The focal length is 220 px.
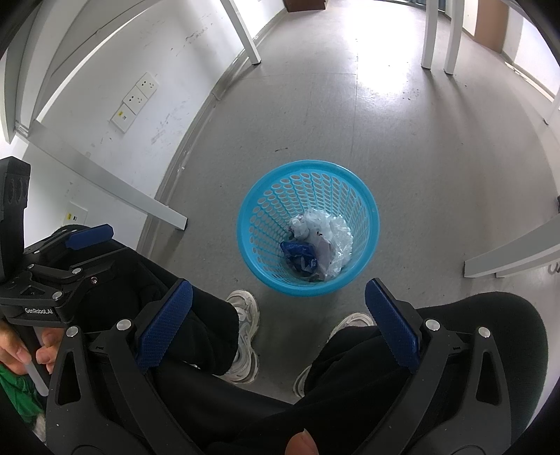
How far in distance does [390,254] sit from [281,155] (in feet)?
1.62

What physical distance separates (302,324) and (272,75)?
1155 millimetres

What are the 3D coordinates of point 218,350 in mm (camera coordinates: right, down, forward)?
(-122, 261, 372)

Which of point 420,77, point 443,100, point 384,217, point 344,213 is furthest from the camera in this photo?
point 420,77

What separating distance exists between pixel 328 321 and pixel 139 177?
81.1 centimetres

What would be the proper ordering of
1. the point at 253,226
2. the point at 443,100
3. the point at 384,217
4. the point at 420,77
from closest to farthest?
1. the point at 253,226
2. the point at 384,217
3. the point at 443,100
4. the point at 420,77

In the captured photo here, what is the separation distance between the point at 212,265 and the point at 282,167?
0.41 m

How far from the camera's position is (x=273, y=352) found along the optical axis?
53.0 centimetres

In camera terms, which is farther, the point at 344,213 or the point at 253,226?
the point at 344,213

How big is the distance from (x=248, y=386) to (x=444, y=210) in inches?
31.70

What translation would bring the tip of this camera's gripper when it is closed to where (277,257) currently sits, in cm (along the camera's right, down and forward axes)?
(-0.2, 5.2, 41.2)

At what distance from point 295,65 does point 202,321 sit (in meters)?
1.23

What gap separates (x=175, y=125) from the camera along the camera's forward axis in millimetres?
798

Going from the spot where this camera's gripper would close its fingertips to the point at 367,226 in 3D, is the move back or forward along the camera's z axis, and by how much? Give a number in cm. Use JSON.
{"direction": "forward", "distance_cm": 25.2}

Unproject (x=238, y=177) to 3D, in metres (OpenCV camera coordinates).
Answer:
(-0.146, -0.163, 0.769)

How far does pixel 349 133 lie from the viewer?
70.9 centimetres

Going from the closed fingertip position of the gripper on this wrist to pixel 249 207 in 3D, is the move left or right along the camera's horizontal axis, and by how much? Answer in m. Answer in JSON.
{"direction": "left", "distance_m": 0.059}

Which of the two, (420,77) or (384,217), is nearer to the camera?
(384,217)

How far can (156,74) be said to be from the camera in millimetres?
605

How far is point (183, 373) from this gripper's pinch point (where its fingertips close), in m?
0.21

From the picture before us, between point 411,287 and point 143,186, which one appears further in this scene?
point 143,186

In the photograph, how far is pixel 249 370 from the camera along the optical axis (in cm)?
45.6

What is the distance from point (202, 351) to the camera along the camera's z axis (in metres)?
0.32

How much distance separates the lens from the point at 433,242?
1.665 ft

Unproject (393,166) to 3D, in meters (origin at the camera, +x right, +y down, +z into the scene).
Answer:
(0.379, -0.183, 0.621)

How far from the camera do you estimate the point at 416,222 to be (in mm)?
544

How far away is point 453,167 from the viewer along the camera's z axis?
0.55m
